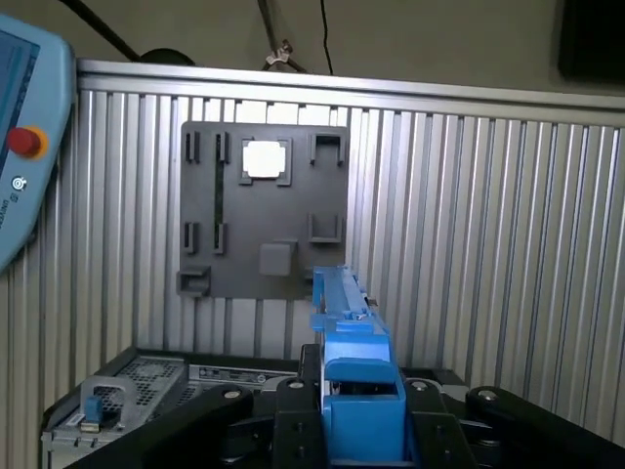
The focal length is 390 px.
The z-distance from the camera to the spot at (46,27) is 124.4 centimeters.
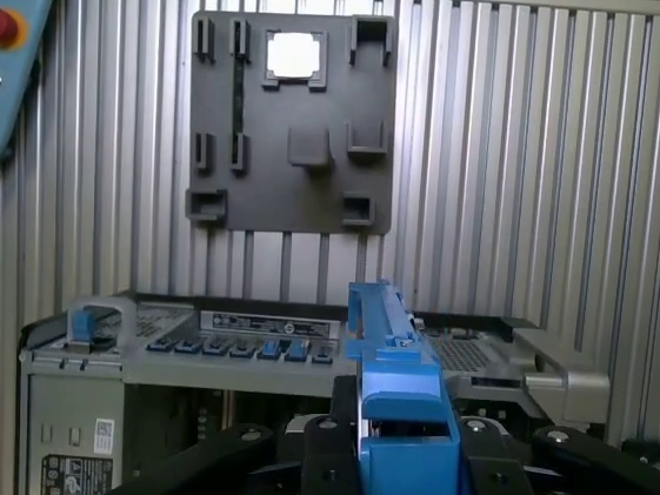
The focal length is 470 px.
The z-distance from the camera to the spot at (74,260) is 48.8 centimeters.
